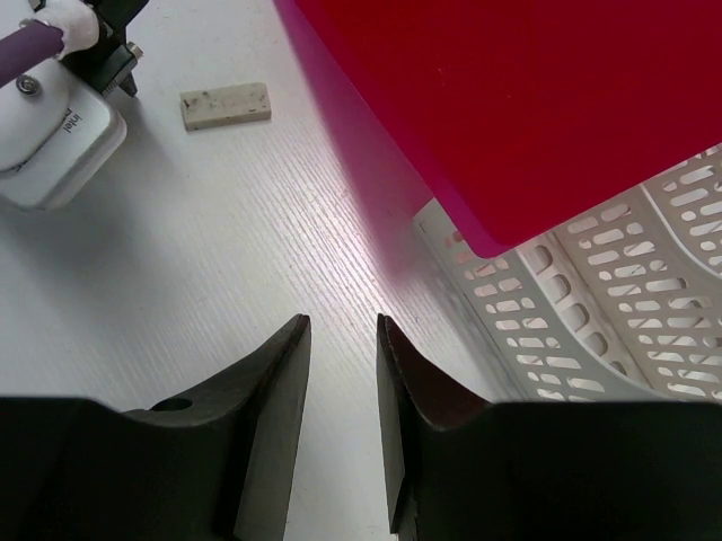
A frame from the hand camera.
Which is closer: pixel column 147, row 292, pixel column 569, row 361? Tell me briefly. The nearer one is pixel column 569, row 361.
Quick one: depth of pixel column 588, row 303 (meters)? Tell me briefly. The depth is 0.30 m.
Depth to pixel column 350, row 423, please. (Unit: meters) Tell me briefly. Depth: 0.27 m.
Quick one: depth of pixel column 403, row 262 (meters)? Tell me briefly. Roughly 0.29 m from the viewpoint.
